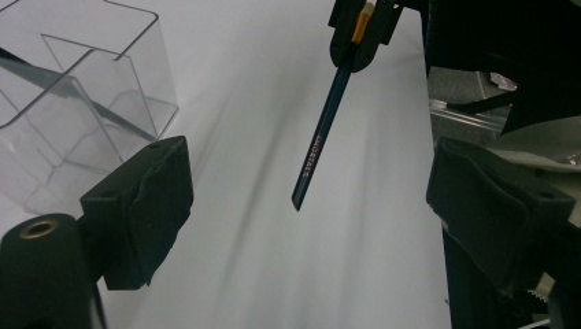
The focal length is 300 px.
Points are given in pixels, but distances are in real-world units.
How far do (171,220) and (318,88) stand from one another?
0.254m

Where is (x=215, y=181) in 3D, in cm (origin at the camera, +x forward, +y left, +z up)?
(23.2, 5.8, -1.3)

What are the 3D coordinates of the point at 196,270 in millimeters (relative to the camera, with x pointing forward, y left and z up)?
(192, 61, -69)

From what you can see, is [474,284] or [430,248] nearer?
[430,248]

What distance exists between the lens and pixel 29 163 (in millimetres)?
140

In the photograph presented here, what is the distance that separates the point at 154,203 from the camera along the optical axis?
0.076 m

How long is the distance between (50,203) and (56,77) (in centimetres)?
7.9

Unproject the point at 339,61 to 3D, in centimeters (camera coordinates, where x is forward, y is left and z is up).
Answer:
(16.5, -2.7, 5.7)

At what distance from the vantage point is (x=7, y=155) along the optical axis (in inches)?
5.33

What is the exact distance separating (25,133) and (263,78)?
0.709 feet

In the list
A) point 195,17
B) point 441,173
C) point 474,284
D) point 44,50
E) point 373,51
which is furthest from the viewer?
point 195,17

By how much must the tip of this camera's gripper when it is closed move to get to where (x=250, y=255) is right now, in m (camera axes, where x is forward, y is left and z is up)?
(0.091, 0.037, -0.060)

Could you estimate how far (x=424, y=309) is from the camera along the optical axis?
19.5cm

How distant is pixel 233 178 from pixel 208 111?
0.077 meters

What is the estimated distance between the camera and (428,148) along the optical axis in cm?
28.2

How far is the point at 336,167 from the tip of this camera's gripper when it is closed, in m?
0.146

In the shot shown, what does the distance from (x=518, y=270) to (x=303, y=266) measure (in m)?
0.150

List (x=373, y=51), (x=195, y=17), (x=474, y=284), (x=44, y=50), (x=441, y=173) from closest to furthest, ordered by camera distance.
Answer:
(x=441, y=173), (x=373, y=51), (x=44, y=50), (x=474, y=284), (x=195, y=17)

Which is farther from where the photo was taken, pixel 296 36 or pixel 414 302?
pixel 296 36

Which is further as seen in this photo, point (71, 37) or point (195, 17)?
point (195, 17)

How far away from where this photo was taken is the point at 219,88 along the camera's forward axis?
294mm

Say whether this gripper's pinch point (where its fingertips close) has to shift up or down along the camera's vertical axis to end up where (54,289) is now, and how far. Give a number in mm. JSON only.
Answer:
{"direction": "down", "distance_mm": 20}

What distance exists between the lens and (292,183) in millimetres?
240

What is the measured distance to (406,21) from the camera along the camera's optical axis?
1.380 ft

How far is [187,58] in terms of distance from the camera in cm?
31.4

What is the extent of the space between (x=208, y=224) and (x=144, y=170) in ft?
0.470

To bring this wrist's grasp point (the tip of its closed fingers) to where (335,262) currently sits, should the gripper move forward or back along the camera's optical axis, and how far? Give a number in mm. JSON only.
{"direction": "forward", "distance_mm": 95}
